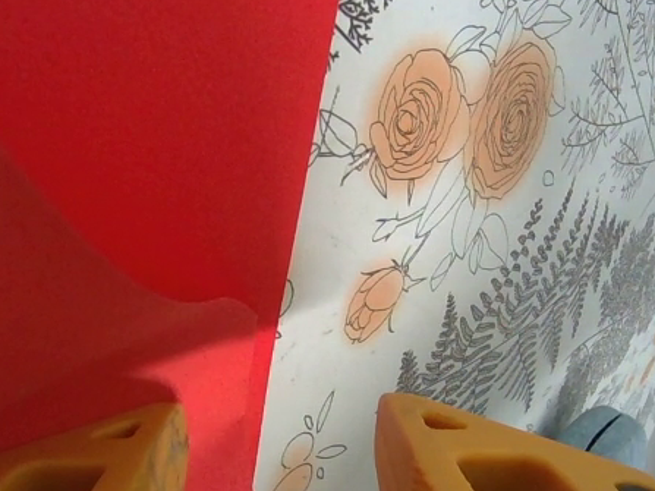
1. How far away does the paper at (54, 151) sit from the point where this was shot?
about 6.2 centimeters
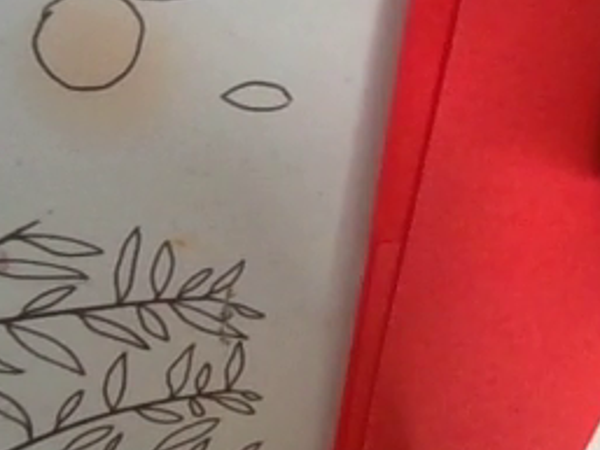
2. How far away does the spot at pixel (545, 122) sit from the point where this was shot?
about 8.9 centimeters
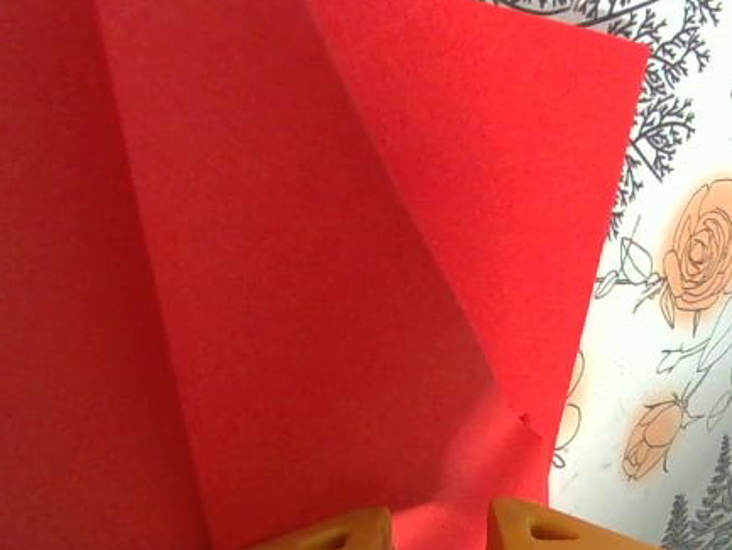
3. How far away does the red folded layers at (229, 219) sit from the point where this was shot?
about 6.6 centimeters
